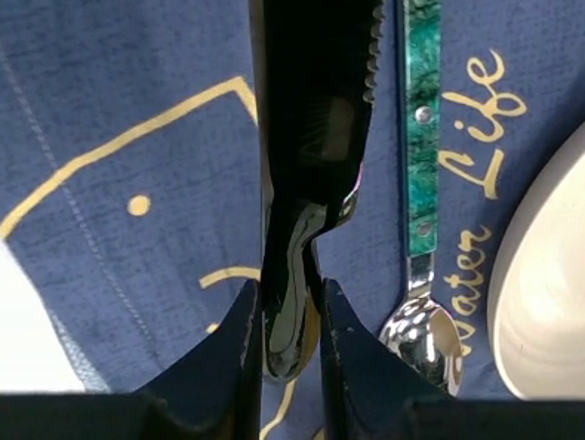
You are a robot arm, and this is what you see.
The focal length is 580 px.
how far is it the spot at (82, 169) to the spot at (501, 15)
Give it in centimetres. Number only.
13.8
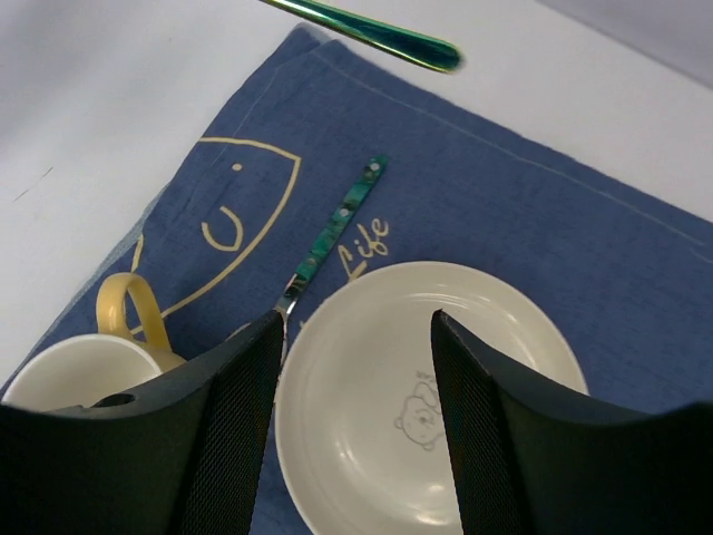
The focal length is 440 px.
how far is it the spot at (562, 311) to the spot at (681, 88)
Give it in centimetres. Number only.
23.8
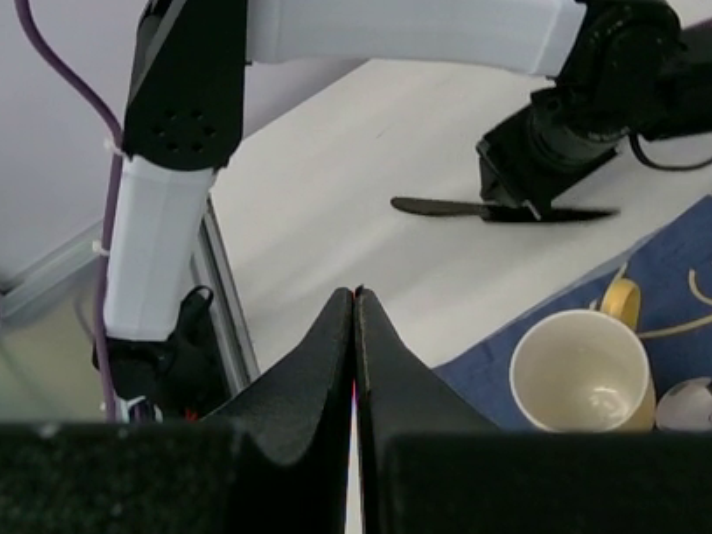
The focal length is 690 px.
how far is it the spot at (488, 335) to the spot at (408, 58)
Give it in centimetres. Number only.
26.6
